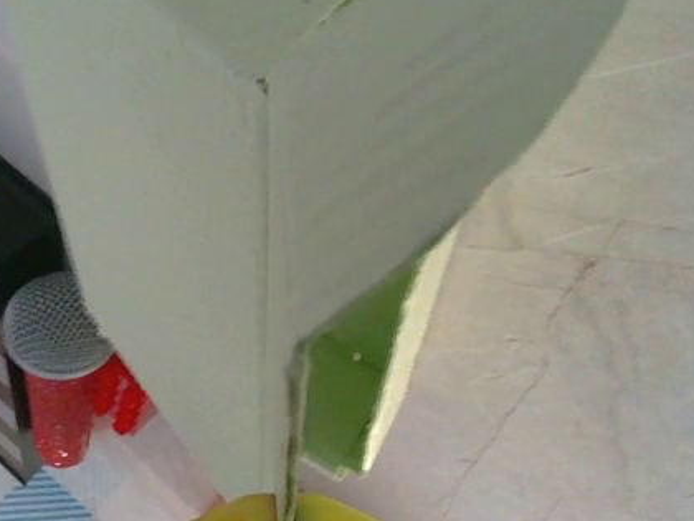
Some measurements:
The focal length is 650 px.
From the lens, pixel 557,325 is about 17 centimetres away.
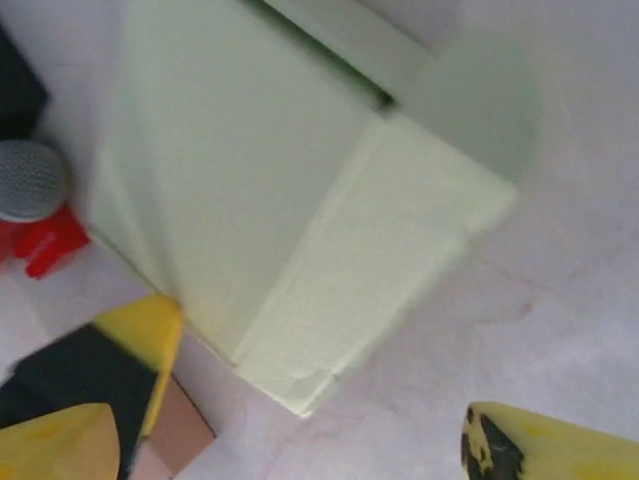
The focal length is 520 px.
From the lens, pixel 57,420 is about 8 centimetres away.
